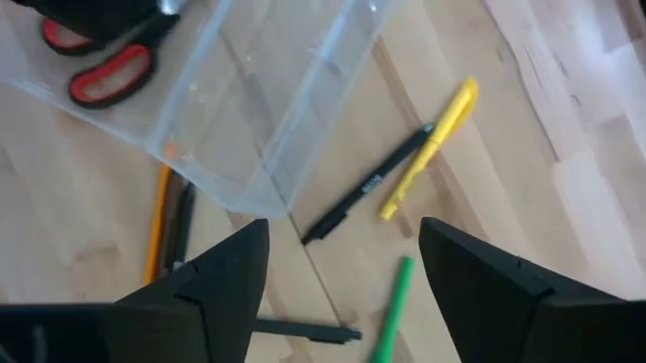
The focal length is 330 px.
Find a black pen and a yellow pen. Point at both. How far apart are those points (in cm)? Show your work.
Black pen: at (328, 222), depth ≈ 26.6 cm
Yellow pen: at (462, 104), depth ≈ 27.1 cm
Gap in the image plane ≈ 14.8 cm
Depth gap = 27.1 − 26.6 = 0.5 cm
Total distance = √(gap in the image plane² + depth gap²) = √(14.8² + 0.5²) = 14.8 cm
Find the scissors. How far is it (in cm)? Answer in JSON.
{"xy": [97, 87], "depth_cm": 25.6}
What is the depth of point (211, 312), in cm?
6.1
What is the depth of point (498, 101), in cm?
28.1
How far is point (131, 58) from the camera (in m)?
0.257
